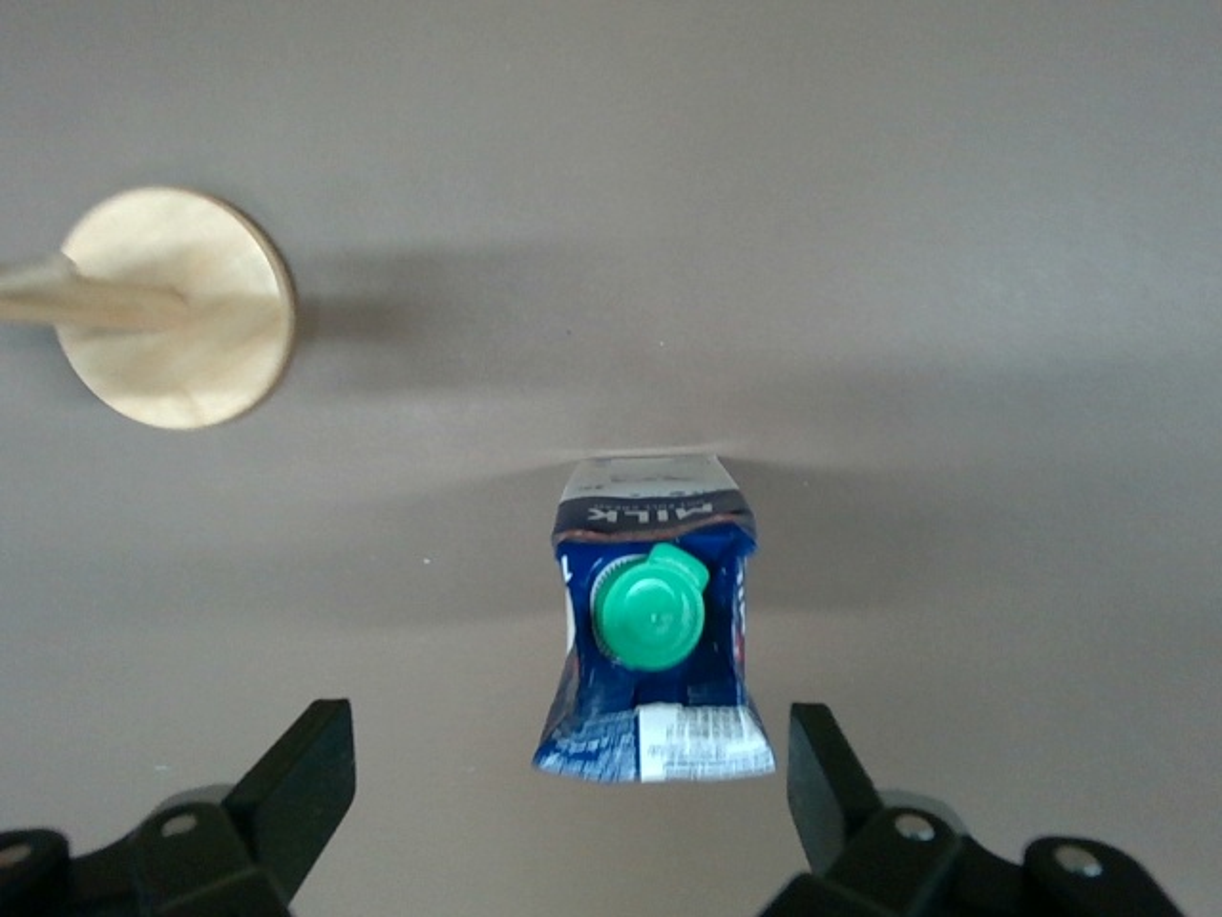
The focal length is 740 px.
**Question:** Find the true width of the green cap. Give it in inches. Reply in plain English.
**Answer:** The true width of the green cap is 1.2 in.

